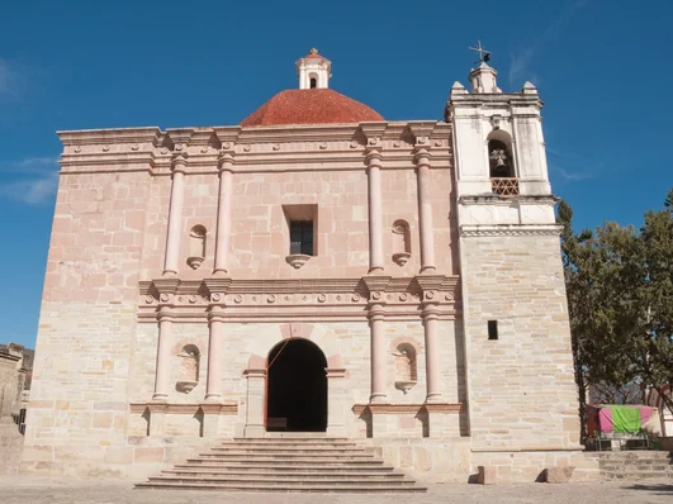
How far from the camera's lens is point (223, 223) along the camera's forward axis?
48.2 ft

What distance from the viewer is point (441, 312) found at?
13.7 m

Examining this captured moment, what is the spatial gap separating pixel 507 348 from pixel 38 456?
401 inches

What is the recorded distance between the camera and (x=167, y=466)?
40.1ft

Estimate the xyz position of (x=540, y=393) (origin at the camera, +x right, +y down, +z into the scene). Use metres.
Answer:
(4.17, 2.89, 12.76)

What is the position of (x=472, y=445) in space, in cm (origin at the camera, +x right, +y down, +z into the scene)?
(272, 387, 1249)

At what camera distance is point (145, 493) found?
34.0 ft

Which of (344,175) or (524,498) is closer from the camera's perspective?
(524,498)

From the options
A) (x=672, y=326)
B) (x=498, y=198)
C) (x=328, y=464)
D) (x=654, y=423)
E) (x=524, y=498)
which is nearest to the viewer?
(x=524, y=498)

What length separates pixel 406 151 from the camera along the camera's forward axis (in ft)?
49.3

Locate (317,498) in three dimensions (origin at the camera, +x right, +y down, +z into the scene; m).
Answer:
(-0.30, 3.88, 9.79)

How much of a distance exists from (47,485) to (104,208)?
6.50 meters

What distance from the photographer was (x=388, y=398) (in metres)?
13.2

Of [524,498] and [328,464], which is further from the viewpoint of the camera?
[328,464]

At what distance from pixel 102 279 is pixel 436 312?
769 cm

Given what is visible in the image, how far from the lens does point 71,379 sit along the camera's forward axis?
13.6 meters

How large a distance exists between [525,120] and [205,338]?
9.10 metres

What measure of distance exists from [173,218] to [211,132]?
2345mm

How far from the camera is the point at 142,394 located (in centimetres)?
1363

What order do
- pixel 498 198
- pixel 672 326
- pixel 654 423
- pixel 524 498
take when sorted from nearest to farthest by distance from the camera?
pixel 524 498 → pixel 498 198 → pixel 672 326 → pixel 654 423

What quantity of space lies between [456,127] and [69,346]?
33.8ft

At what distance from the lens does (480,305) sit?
13451 millimetres
